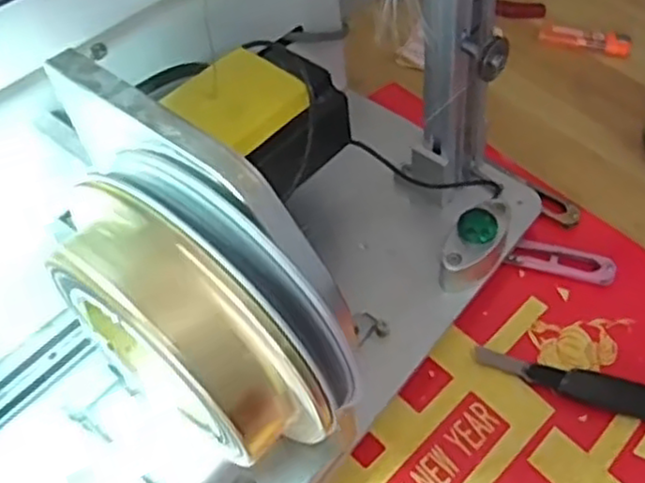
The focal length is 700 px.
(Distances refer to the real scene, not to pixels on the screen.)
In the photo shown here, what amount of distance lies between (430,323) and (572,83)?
0.252 meters

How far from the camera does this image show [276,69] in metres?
0.353

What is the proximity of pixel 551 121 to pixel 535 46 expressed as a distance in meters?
0.081

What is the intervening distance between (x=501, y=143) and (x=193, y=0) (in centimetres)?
24.6

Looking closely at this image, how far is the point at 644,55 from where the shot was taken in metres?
0.536

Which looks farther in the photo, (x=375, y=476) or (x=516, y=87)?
(x=516, y=87)

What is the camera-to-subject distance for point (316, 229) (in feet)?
1.468

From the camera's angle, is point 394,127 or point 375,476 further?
point 394,127

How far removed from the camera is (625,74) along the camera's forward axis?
1.721 ft

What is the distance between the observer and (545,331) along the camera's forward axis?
0.408 metres

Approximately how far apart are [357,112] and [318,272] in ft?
0.892

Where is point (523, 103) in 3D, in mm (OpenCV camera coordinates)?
(157, -107, 519)

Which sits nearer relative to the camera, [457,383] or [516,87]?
[457,383]

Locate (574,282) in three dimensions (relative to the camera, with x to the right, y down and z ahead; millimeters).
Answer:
(157, 27, 420)

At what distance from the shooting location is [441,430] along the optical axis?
0.382 meters

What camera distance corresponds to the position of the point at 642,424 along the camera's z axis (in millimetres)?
370

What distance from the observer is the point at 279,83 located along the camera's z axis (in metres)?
0.351

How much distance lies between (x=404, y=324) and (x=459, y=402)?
2.04 inches

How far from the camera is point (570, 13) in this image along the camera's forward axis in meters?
0.584

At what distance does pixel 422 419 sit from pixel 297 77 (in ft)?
0.632

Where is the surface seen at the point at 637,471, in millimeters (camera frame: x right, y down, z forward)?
(167, 122, 361)
